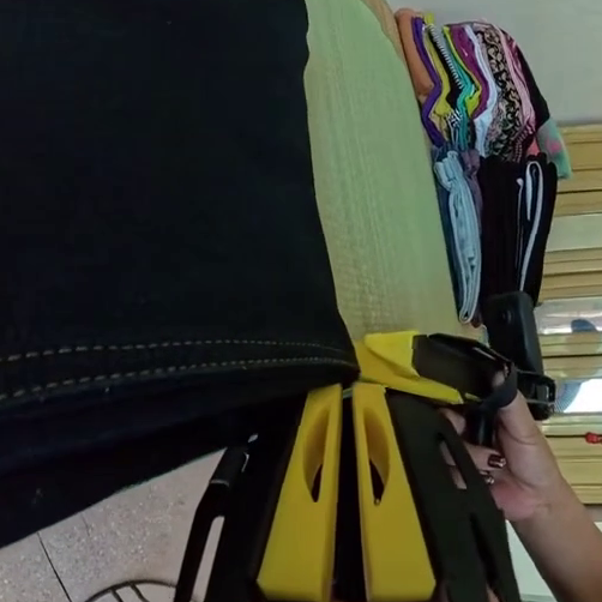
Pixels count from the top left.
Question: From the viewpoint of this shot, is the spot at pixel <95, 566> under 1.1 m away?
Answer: Yes.

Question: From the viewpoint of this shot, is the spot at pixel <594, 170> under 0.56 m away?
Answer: No.

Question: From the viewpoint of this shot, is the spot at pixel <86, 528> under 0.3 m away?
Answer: No.

